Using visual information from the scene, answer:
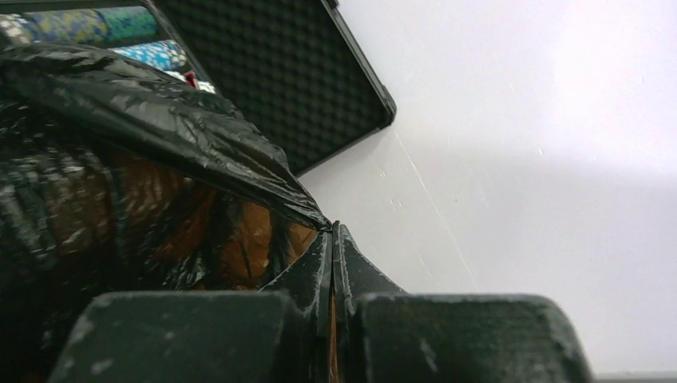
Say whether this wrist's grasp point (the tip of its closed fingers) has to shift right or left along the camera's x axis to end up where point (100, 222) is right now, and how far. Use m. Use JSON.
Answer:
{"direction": "left", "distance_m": 0.131}

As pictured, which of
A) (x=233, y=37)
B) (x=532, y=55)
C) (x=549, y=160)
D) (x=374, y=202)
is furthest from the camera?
(x=374, y=202)

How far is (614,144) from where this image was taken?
40.1 cm

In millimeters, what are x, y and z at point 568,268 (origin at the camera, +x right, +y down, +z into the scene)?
(317, 104, 468)

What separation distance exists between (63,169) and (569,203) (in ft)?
1.690

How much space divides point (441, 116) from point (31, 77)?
0.419 metres

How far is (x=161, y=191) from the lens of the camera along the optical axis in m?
0.212

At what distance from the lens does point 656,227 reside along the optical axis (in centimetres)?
41.4

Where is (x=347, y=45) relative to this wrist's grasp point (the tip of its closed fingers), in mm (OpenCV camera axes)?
(15, -200, 279)

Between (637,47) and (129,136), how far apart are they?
483mm

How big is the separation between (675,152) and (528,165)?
0.472 feet

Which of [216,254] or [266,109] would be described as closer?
[216,254]

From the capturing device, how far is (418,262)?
56.4cm

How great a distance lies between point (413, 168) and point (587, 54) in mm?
242

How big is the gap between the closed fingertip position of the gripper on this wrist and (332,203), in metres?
0.445

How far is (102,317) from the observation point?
0.108ft

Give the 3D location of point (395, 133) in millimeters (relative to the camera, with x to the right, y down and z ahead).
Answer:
(85, -85, 499)

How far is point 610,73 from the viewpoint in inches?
14.99

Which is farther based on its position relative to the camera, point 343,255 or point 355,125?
point 355,125

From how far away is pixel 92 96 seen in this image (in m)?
0.156

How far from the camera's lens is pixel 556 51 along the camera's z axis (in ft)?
1.283

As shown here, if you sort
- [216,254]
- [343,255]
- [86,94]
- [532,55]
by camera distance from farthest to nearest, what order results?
[532,55] → [216,254] → [86,94] → [343,255]

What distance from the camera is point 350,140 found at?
485 mm

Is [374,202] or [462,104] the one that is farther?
[374,202]

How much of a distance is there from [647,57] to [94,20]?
2.022ft

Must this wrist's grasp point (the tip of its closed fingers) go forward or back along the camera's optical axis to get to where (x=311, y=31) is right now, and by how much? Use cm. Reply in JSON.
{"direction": "forward", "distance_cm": 28.4}

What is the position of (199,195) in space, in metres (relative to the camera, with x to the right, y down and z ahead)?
(-0.092, 0.002, 0.232)
